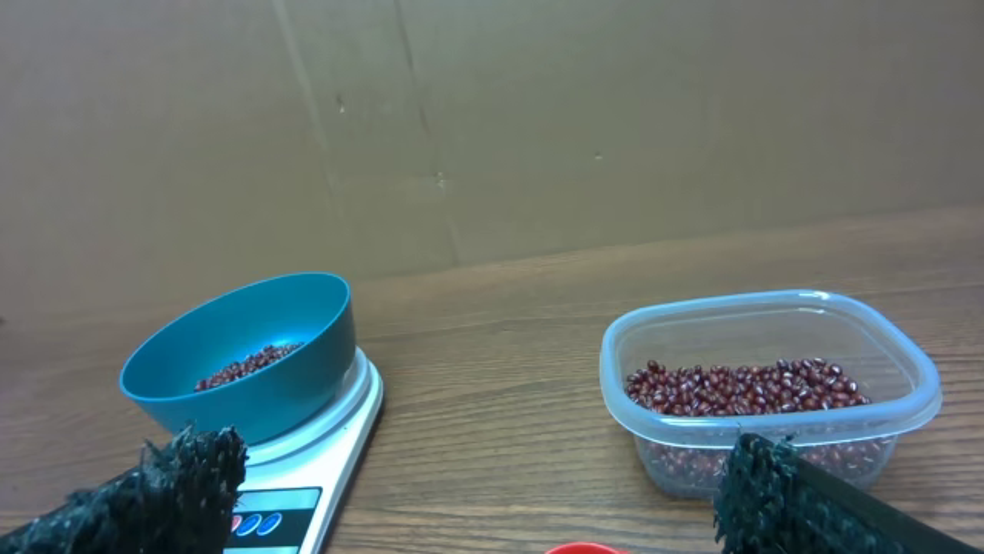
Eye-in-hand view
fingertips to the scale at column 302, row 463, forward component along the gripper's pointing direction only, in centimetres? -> 18.6 cm more.
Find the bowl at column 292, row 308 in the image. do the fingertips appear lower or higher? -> In the image, the fingertips appear lower than the bowl at column 292, row 308.
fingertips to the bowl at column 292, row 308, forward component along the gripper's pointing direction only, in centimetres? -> 32.3 cm more.
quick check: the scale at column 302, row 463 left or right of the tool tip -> From what I can see, left.
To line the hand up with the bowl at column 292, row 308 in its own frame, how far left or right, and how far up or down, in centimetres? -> In the gripper's own frame, pointing the fingers straight at the bowl at column 292, row 308 calls for a shift of 17.8 cm to the left and 14.3 cm down.
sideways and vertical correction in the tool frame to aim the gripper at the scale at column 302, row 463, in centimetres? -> Move 12.9 cm to the left and 19.0 cm down.
